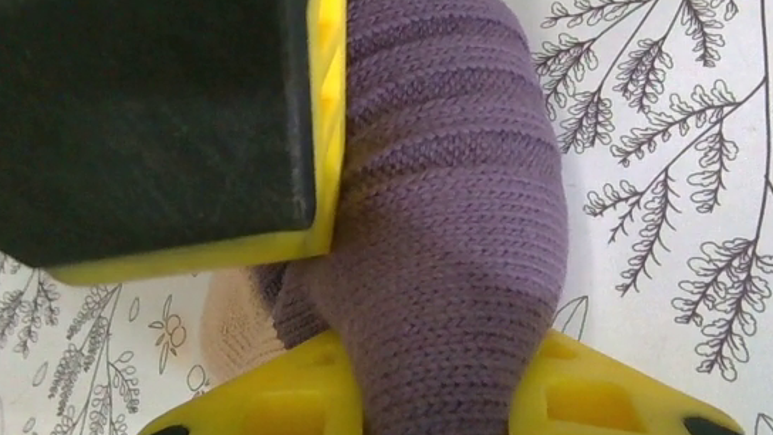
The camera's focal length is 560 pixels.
how far to the bunched purple sock seen at 449,171 from the fingertips
3.8 cm
